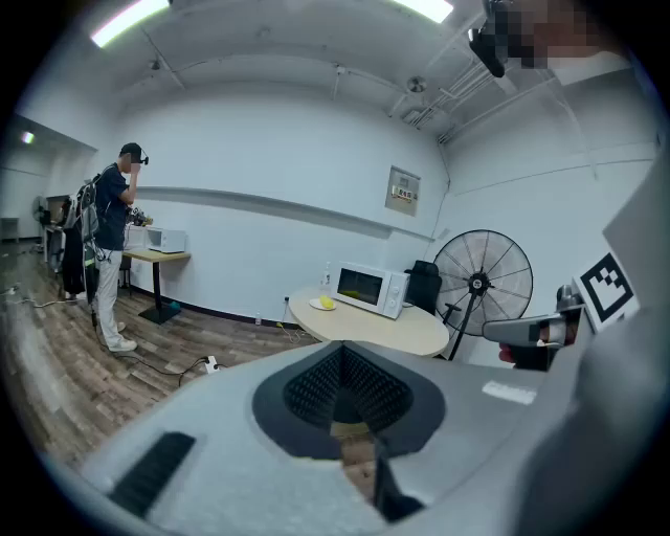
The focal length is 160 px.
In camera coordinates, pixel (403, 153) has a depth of 1.71 m.
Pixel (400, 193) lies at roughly 1.79 m from the camera.
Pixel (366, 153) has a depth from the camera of 1.63 m.
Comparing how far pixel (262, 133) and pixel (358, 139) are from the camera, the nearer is pixel (262, 133).
